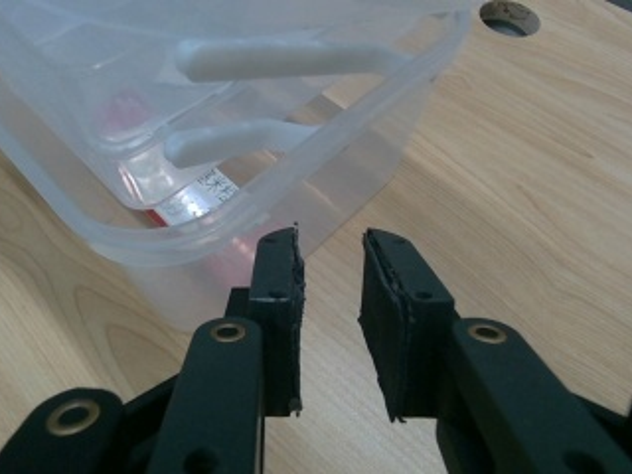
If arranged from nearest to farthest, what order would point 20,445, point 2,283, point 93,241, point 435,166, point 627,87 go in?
point 20,445 < point 93,241 < point 2,283 < point 435,166 < point 627,87

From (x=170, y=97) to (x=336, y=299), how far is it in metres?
0.18

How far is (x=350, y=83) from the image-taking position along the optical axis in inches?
12.15

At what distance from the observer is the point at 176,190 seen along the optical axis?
0.811ft

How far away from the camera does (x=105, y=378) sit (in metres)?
0.20

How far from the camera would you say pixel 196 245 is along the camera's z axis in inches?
4.93

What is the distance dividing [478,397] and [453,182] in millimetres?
227

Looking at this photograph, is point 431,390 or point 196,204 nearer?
point 431,390

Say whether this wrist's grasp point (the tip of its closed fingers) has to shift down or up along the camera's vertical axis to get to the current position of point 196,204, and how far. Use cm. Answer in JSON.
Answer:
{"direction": "up", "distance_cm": 2.5}

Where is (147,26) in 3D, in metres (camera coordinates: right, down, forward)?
(-0.125, -0.156, 0.310)

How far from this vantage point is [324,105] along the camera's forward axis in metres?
0.29

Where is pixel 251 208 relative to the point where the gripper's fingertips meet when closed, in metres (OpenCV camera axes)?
(-0.023, -0.015, 0.021)

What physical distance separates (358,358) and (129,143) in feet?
0.61

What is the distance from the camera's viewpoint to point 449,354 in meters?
0.07

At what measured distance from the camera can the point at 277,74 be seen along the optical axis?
131 millimetres

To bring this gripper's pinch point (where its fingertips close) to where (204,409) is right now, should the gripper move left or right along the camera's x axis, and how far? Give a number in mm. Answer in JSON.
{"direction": "left", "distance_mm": 17}

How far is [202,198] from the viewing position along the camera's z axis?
0.25 metres

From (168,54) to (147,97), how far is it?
45 mm

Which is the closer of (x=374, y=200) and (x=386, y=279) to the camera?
(x=386, y=279)

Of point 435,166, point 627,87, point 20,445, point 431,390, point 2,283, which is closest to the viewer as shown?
point 20,445

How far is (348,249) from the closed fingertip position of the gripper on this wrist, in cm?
13.0

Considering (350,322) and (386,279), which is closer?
(386,279)

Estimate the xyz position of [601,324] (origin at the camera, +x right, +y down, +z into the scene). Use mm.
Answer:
(151, 47, 234)

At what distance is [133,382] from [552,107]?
32.2 centimetres

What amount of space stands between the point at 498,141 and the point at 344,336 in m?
0.17

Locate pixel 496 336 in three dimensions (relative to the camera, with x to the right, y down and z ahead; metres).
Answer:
(0.030, 0.016, 0.072)

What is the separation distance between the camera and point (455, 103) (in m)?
0.31
